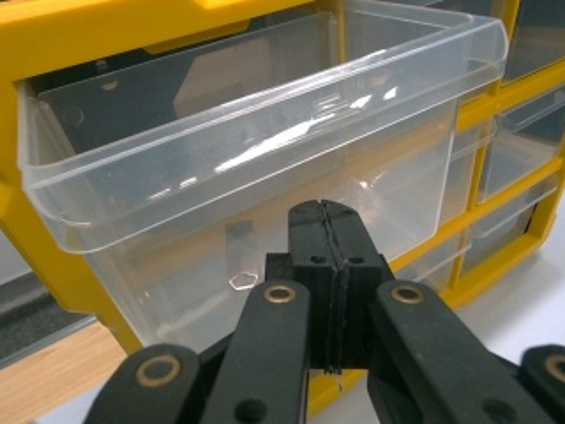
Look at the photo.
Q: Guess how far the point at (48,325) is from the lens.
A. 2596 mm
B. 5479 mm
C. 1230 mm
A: C
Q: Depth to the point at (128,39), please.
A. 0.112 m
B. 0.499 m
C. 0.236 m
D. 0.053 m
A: A
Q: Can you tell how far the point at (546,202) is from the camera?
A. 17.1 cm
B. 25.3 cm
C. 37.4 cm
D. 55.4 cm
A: C
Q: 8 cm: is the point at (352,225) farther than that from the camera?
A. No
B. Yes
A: B
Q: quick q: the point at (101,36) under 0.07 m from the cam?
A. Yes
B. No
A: B
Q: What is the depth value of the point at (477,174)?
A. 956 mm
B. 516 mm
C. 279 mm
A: C
